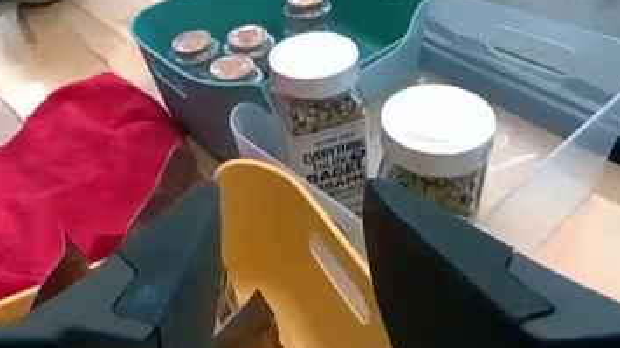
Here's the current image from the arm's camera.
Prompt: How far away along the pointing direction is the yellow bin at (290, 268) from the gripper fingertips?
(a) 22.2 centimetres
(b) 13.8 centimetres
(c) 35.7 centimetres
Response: (b)

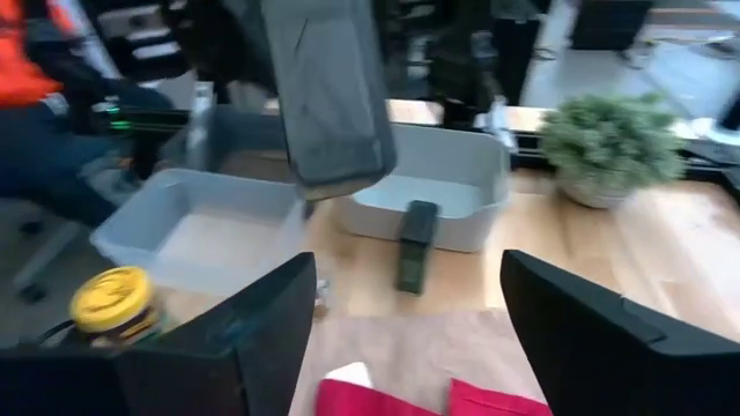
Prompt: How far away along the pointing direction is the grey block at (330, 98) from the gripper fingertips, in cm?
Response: 1.2 centimetres

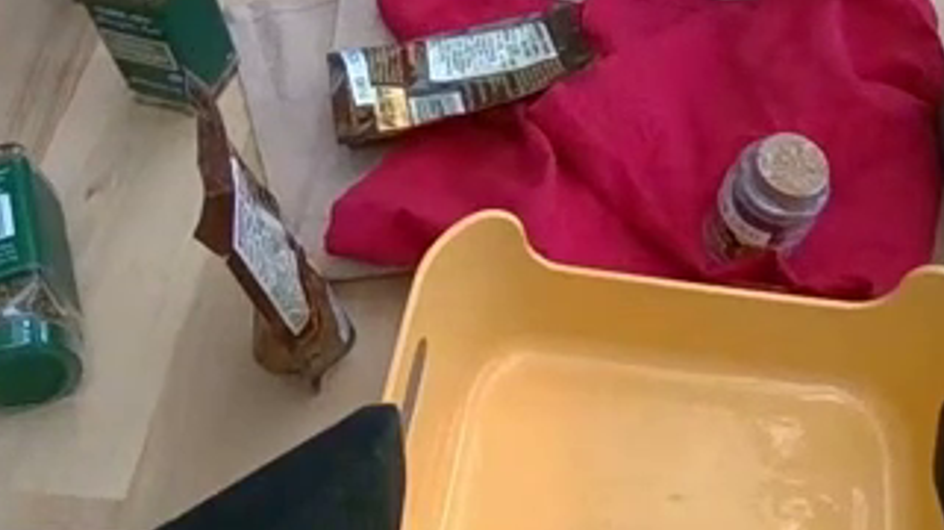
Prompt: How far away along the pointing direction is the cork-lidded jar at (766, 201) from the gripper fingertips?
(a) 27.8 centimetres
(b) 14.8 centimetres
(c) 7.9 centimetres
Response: (a)

